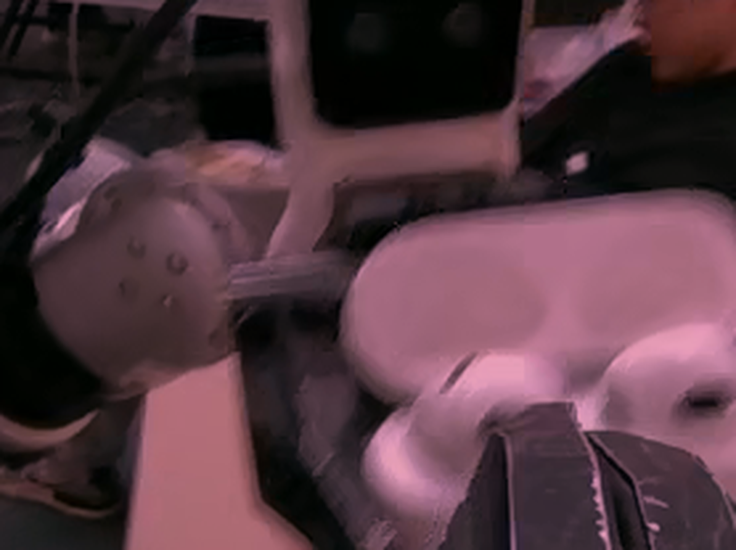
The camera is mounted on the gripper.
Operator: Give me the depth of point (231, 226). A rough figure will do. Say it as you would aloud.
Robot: twenty-eight centimetres
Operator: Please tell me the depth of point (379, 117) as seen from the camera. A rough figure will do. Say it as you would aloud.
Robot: twenty centimetres
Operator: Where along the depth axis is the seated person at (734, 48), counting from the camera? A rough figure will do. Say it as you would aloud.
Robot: one hundred twelve centimetres
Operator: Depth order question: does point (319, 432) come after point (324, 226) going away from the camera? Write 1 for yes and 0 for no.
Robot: 0
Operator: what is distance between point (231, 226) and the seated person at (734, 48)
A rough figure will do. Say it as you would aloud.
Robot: ninety-seven centimetres
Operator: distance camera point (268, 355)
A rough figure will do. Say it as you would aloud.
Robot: sixteen centimetres
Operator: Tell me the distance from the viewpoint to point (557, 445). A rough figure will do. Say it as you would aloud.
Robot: eight centimetres
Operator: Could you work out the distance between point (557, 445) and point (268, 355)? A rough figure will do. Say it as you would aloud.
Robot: nine centimetres
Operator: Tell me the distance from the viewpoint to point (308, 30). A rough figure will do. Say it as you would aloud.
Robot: nineteen centimetres
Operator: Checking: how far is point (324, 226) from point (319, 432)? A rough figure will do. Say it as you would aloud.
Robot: seven centimetres
